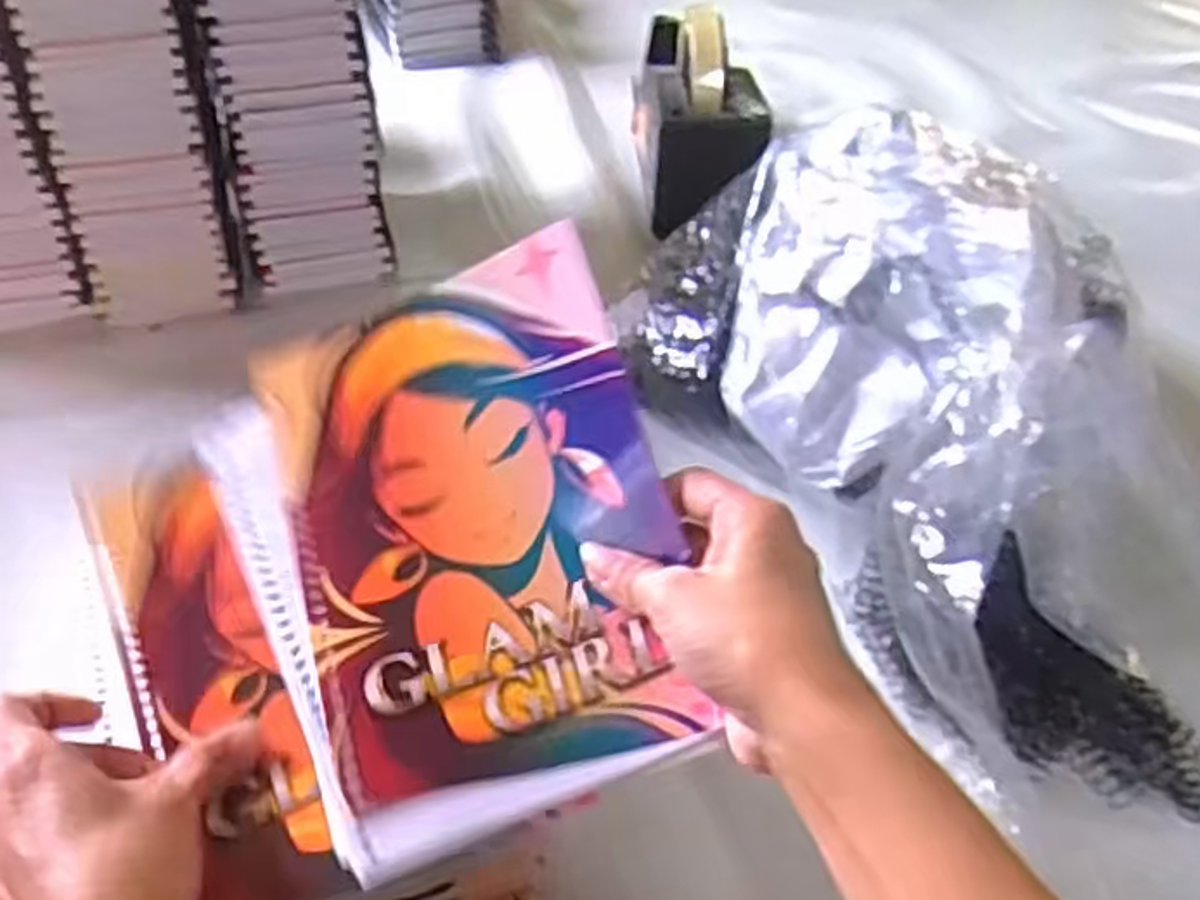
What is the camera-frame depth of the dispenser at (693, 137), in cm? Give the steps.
Opposite edges: (658, 14), (695, 214)
Real size across the view ≈ 14.9 cm
Size in the image = √((695 - 658)² + (214 - 14)²) = 203 px
Focal length ≈ 1120 px
Depth = focal length × real size / size in the image = 1120 × 14.9 / 203 = 82.2 cm
